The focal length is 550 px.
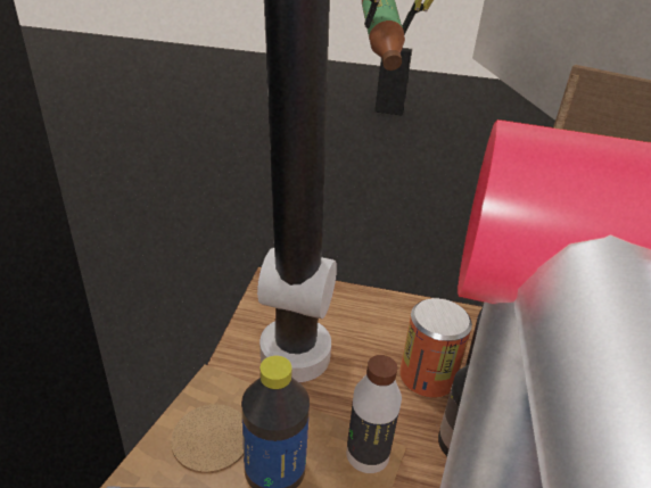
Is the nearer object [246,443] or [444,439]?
[246,443]

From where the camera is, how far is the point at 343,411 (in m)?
0.682

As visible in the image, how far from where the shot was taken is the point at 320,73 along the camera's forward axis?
1.576 feet

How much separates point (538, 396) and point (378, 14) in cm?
80.0

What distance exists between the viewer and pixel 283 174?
542 millimetres

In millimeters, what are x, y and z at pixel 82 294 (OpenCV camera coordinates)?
(-468, 96, 1042)

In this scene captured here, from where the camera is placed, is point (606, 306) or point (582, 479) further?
point (606, 306)

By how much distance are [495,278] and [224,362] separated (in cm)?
54.3

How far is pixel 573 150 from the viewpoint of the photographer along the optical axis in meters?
0.249

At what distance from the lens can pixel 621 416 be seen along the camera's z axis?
0.197 m

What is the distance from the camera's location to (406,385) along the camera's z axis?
2.340 feet

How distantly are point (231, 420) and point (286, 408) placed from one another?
16.2cm

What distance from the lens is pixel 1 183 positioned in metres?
0.785

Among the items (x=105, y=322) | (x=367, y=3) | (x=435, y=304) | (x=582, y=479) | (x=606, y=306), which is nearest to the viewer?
(x=582, y=479)

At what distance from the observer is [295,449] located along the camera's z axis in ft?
1.795

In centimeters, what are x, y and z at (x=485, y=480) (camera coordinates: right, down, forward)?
(8.3, 12.3, 28.8)

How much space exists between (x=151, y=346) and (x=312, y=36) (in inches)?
63.98
